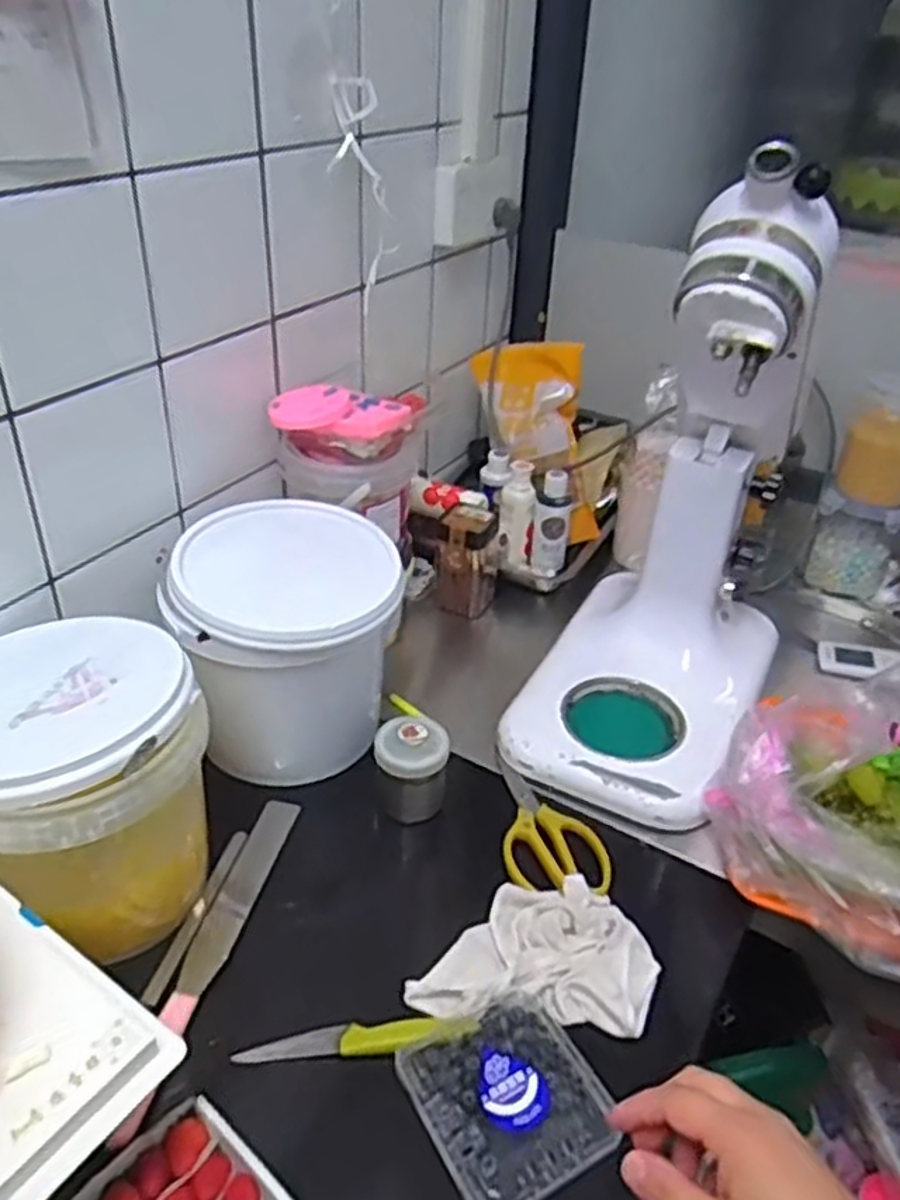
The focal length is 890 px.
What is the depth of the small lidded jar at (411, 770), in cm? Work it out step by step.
Edge pixels: (411, 715), (411, 825)
Real size across the view ~ 10.2 cm
Size in pixels = 825 - 715 = 110 px
Distance from the camera = focal length * real size / size in pixels = 890 * 10.2 / 110 = 82.5 cm
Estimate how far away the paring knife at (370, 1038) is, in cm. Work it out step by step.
Edge pixels: (232, 1055), (477, 1027)
Real size across the view ~ 18.0 cm
Size in pixels = sqrt((477 - 232)**2 + (1055 - 1027)**2) = 247 px
Distance from the camera = focal length * real size / size in pixels = 890 * 18.0 / 247 = 64.9 cm
